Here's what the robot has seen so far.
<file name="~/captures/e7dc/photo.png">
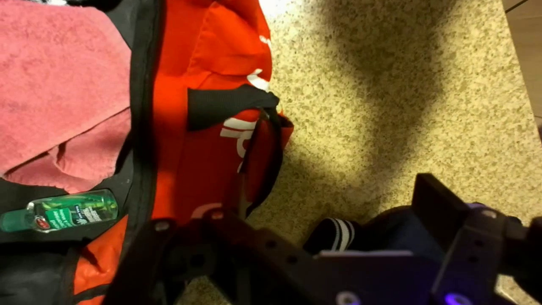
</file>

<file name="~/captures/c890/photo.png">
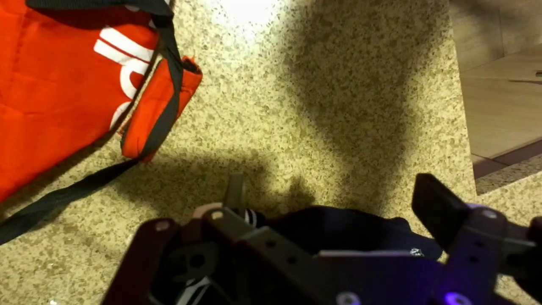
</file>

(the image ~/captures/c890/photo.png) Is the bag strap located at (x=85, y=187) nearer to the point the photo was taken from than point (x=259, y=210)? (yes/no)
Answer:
yes
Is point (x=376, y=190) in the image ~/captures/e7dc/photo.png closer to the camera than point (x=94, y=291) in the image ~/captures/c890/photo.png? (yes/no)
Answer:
no
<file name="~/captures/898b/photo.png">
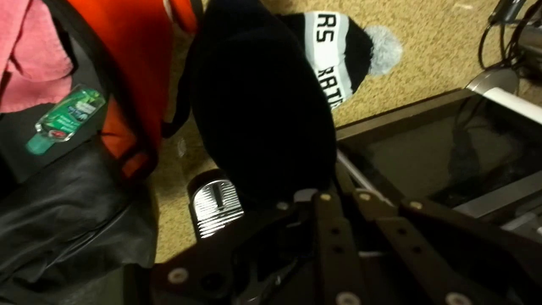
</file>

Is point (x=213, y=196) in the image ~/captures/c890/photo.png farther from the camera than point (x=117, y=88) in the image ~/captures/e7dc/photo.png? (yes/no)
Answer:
yes
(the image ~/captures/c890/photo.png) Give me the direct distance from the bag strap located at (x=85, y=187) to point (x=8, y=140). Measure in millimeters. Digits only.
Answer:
70
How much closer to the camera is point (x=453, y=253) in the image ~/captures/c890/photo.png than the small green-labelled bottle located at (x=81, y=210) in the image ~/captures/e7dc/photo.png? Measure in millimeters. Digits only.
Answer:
247
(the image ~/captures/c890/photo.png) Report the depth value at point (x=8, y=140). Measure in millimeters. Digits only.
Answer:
220
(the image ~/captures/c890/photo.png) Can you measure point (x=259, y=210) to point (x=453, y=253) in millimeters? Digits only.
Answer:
281
